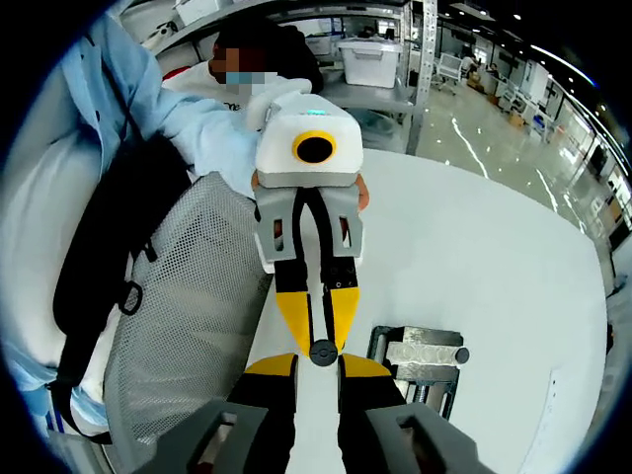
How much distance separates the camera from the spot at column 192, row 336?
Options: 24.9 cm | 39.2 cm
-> 24.9 cm
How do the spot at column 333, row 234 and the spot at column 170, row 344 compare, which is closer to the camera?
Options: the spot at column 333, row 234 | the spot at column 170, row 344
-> the spot at column 333, row 234
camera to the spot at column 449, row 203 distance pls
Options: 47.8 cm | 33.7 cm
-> 33.7 cm
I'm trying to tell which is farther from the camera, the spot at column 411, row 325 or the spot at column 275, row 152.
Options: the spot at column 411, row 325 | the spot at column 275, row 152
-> the spot at column 411, row 325
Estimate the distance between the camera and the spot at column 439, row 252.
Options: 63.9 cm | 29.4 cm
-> 29.4 cm
